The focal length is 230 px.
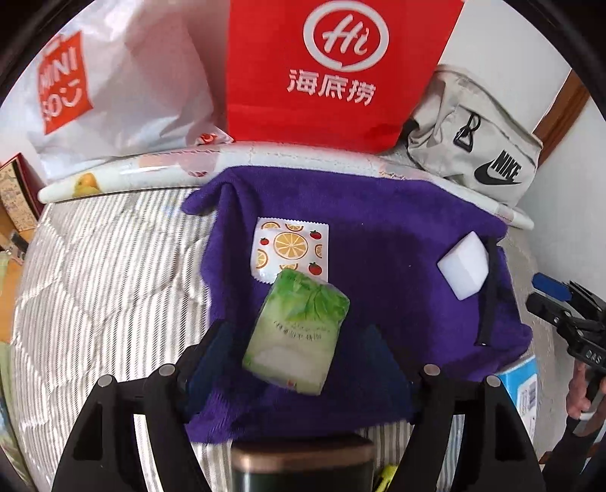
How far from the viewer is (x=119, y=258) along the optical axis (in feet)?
0.551

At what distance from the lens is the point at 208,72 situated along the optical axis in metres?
0.181

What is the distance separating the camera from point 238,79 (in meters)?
0.181

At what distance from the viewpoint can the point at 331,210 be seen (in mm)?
218

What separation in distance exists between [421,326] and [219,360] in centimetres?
17.8

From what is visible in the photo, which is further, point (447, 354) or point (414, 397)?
point (447, 354)

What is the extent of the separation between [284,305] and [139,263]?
0.448 feet

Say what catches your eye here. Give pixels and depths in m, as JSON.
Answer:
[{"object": "purple towel", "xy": [386, 235], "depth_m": 0.227}, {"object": "green tissue pack", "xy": [297, 333], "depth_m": 0.144}]

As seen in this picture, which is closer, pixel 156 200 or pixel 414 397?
pixel 414 397

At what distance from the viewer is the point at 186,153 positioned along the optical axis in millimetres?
187

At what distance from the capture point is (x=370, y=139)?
262mm

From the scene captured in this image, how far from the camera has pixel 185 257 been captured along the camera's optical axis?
183 mm

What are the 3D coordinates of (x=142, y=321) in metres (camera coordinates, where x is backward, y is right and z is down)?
(-0.152, -0.126, 0.047)

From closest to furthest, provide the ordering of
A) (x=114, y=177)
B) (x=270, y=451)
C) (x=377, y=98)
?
1. (x=270, y=451)
2. (x=114, y=177)
3. (x=377, y=98)

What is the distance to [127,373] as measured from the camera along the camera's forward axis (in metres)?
0.131

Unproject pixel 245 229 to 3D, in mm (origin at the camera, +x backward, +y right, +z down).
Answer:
(-188, -45, -28)

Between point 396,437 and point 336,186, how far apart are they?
0.238m

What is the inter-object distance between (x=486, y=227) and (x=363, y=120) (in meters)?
0.210
